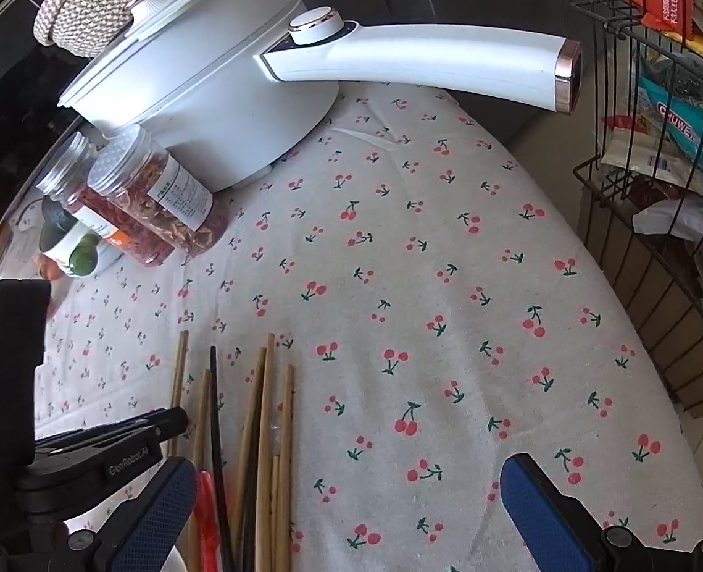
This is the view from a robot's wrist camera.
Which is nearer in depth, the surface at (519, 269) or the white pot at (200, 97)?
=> the surface at (519, 269)
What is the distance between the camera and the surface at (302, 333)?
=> roughly 23.5 cm
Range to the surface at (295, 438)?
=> roughly 20.1 cm
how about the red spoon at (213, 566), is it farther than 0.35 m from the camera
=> nope
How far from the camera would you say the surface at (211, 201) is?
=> roughly 29.9 cm
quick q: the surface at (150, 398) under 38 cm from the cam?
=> yep
